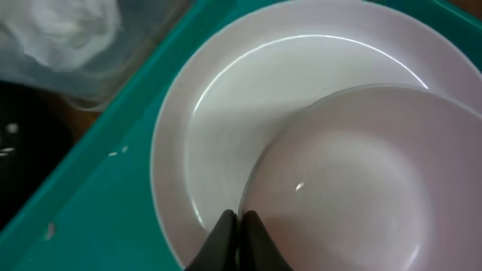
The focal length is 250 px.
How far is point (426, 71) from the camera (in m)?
0.139
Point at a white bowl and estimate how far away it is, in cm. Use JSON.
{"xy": [361, 181], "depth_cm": 12.2}
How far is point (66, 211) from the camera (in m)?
0.175
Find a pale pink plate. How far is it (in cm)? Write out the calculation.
Position in the image: (225, 98)
Edge pixels: (151, 174), (431, 28)
Span in the image = sqrt((431 - 151)**2 + (174 - 28)**2) = 316 px
True span ~ 18.1 cm
Distance from the camera = focal length * true span / span in the image = 250 * 18.1 / 316 = 14.3 cm
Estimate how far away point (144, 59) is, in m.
0.169
